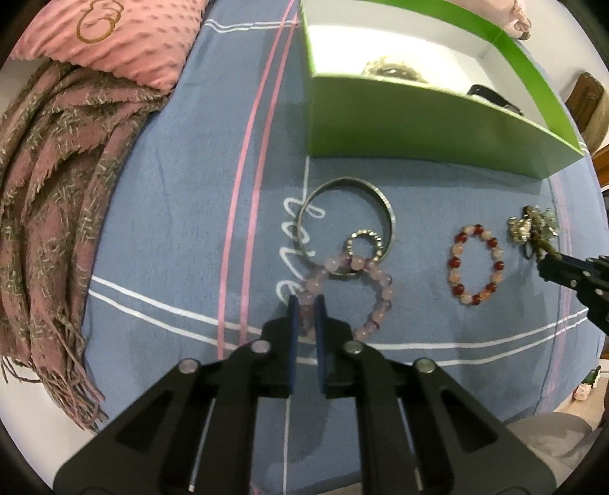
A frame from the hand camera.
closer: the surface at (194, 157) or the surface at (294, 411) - the surface at (294, 411)
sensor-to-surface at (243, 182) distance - 0.14 m
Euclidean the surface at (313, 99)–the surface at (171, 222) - 0.12 m
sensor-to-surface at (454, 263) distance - 0.13 m
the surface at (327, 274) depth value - 0.13 m
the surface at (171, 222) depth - 0.14 m
